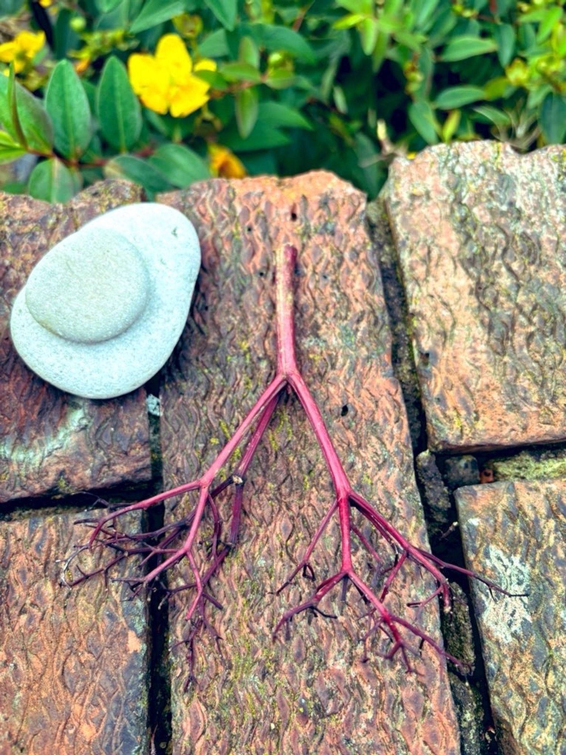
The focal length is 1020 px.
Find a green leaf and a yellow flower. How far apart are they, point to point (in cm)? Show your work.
Green leaf: pixel (68, 111), depth ≈ 48.2 cm
Yellow flower: pixel (169, 77), depth ≈ 49.3 cm
Difference in the image plane ≈ 5.0 cm
Depth difference = 49.3 - 48.2 = 1.1 cm
Total distance = √(difference in the image plane² + depth difference²) = √(5.0² + 1.1²) = 5.1 cm
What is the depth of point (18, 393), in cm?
44.0
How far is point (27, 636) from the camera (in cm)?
40.8
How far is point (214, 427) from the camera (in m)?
0.434
